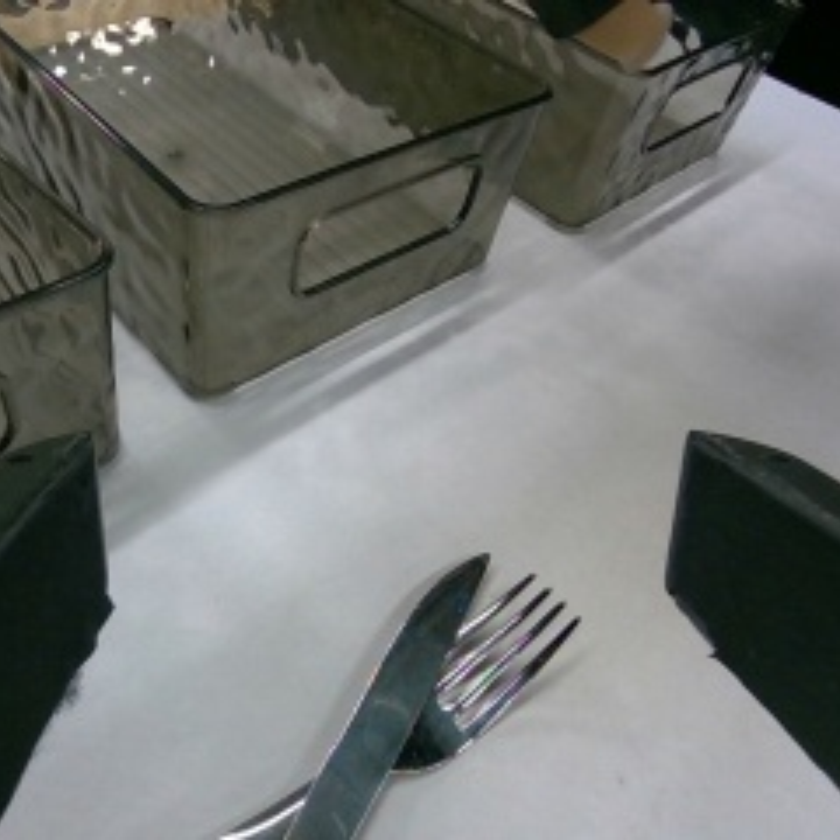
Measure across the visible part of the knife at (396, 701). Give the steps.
Actual size ≈ 1.4 cm
Edges: (370, 687), (419, 714)
Size in the image = √((419 - 370)² + (714 - 687)²) = 56 px
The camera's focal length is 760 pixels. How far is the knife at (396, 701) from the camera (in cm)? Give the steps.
Depth = focal length × actual size / size in the image = 760 × 1.4 / 56 = 19.0 cm
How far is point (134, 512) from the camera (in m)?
0.223
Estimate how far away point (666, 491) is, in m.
0.256
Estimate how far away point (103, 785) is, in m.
0.175
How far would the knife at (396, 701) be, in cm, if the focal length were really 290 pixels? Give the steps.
Depth = focal length × actual size / size in the image = 290 × 1.4 / 56 = 7.2 cm
